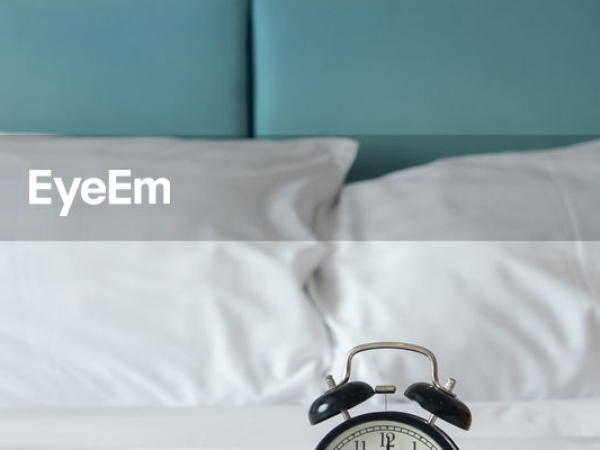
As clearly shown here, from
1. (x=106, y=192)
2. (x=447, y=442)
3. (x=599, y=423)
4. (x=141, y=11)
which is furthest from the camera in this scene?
(x=141, y=11)

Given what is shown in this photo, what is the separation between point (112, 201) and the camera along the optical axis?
1.43m

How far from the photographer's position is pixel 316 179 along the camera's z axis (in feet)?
5.15

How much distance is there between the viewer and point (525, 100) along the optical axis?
5.78ft

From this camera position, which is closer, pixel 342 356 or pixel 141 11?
pixel 342 356

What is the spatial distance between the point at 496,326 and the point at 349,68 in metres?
0.58

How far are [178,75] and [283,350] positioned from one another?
1.96 feet

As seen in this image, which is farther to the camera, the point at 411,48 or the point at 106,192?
the point at 411,48

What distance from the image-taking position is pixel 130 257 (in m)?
1.39

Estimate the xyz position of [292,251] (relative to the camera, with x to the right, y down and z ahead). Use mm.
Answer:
(-13, 38, 1435)

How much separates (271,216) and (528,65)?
1.94 feet

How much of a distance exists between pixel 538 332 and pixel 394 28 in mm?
638

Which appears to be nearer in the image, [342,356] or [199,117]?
[342,356]

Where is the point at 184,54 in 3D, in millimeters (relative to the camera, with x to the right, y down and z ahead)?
(-207, -303, 1714)

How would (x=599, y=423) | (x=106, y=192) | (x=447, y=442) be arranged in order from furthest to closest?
(x=106, y=192) → (x=599, y=423) → (x=447, y=442)

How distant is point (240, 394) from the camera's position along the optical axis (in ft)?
4.37

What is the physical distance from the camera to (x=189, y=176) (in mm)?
1487

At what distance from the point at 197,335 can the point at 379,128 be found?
1.91ft

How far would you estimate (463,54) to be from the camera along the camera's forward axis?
1.76 m

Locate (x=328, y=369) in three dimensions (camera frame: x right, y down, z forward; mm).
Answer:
(37, 198, 1357)

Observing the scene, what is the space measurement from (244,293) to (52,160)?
36cm

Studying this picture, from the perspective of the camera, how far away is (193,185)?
148cm

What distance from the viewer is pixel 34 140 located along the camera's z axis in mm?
1499
